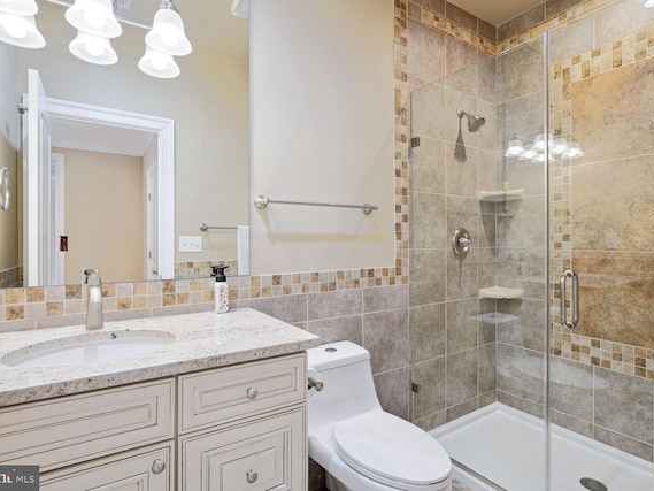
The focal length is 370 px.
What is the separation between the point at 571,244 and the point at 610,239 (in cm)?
17

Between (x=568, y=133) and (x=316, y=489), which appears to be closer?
(x=316, y=489)

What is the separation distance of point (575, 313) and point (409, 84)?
5.16 feet

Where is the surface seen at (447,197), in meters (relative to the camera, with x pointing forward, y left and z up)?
(2.07, -0.68, 0.27)

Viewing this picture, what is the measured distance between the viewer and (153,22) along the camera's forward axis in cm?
135

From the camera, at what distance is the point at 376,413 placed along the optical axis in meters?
1.63

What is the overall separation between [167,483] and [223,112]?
1.27 m

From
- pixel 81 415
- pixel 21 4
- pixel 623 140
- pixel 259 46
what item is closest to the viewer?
pixel 81 415

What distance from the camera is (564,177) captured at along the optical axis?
6.64 ft

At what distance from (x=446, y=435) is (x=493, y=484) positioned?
1.14ft

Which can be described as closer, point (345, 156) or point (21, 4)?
point (21, 4)

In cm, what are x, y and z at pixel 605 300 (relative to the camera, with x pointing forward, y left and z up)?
(199, -150, -30)

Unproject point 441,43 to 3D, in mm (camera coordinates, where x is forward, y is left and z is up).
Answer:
(2173, -676, 1191)

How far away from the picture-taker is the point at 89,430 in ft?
2.54

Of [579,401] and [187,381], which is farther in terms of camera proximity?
[579,401]

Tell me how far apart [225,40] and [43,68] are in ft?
2.11

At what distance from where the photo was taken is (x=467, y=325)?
214 cm

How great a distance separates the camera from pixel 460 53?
2.27 meters

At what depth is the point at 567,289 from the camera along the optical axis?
2.10 meters

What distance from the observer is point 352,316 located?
5.94ft

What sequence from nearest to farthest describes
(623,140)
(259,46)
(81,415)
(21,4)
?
1. (81,415)
2. (21,4)
3. (259,46)
4. (623,140)

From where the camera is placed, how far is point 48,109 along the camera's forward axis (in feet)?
3.93

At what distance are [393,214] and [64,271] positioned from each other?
1.46 meters
